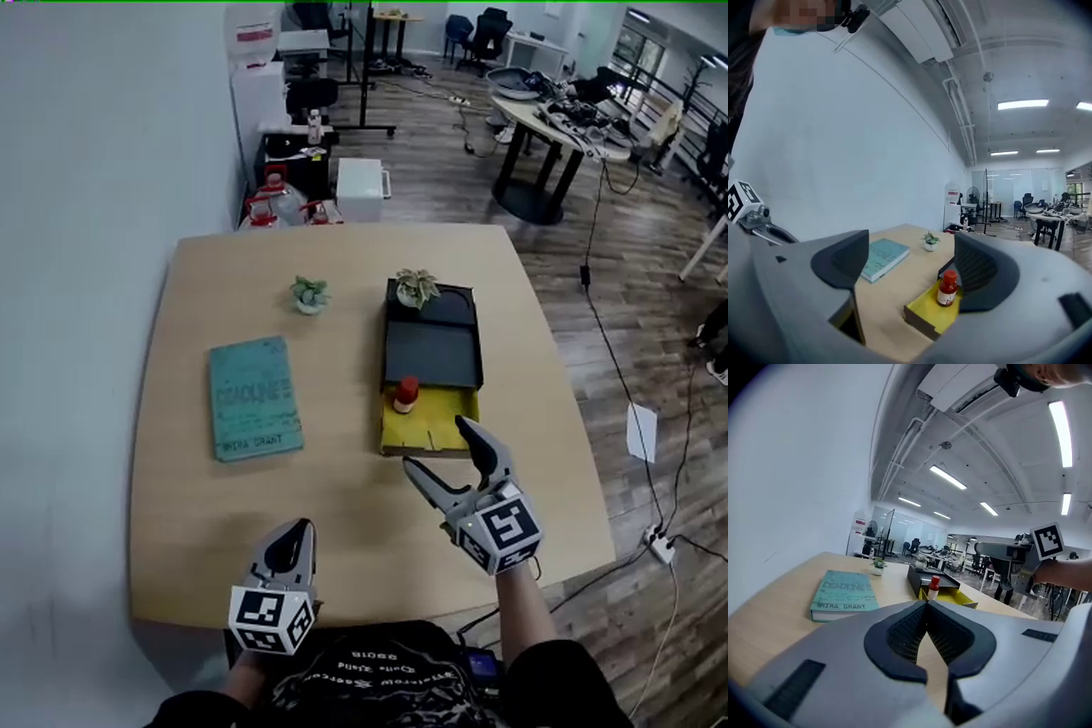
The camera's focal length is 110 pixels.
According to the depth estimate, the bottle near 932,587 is 38 centimetres from the camera.
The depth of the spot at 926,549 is 266 centimetres.
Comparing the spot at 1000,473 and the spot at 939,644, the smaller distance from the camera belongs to the spot at 939,644.
